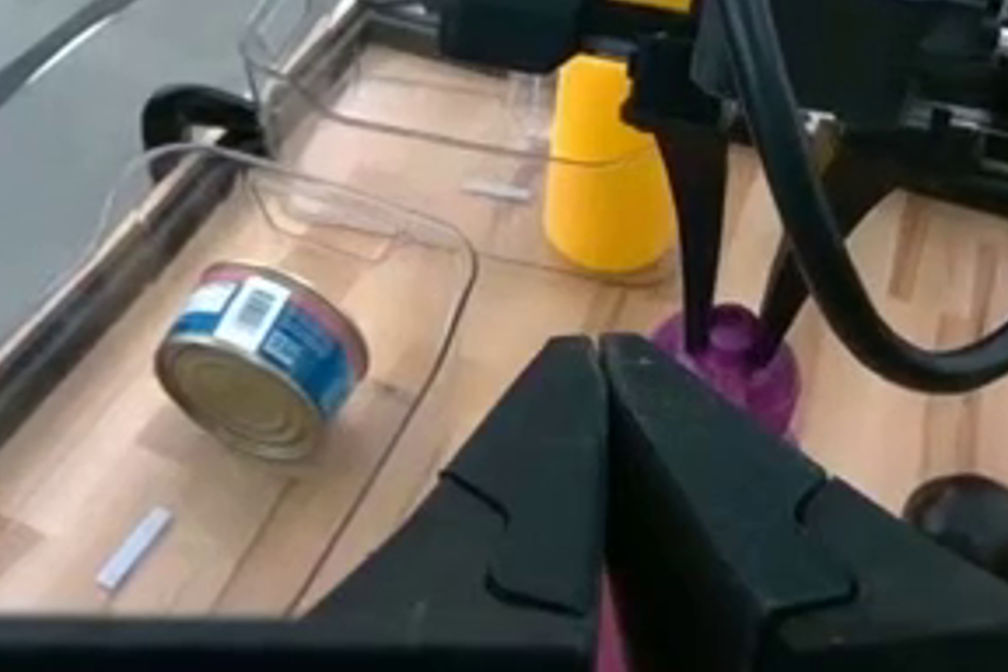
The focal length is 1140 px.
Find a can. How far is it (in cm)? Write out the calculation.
Location: (264, 355)
Endpoints: (183, 309), (338, 412)
Size in pixels = √((338 - 183)² + (412 - 309)²) = 186 px
Physical size ≈ 7.7 cm
Distance = focal length · physical size / size in pixels = 1140 · 7.7 / 186 = 47.2 cm
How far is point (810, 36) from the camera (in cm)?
23.6
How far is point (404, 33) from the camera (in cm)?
76.2
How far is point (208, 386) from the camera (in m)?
0.482
